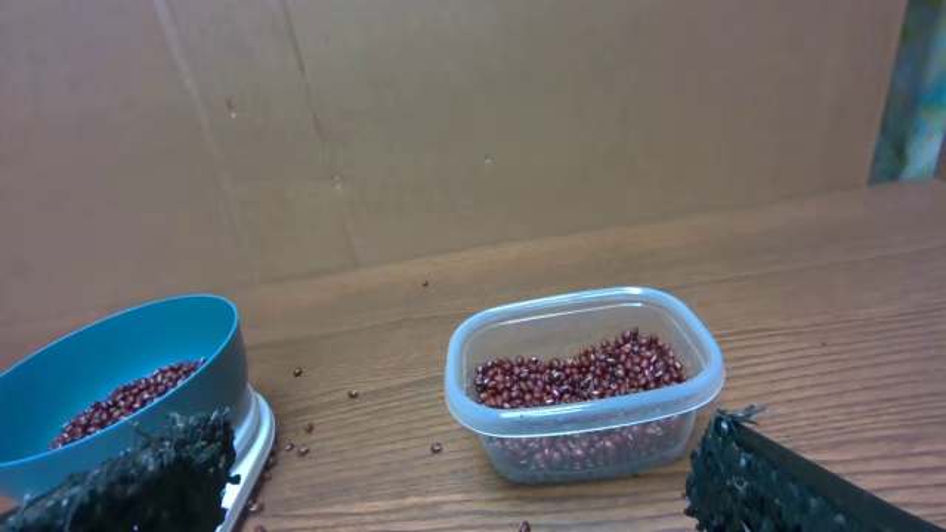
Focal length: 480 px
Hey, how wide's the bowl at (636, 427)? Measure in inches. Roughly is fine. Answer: Just about 6 inches.
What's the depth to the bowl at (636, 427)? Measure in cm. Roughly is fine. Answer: Its depth is about 26 centimeters.
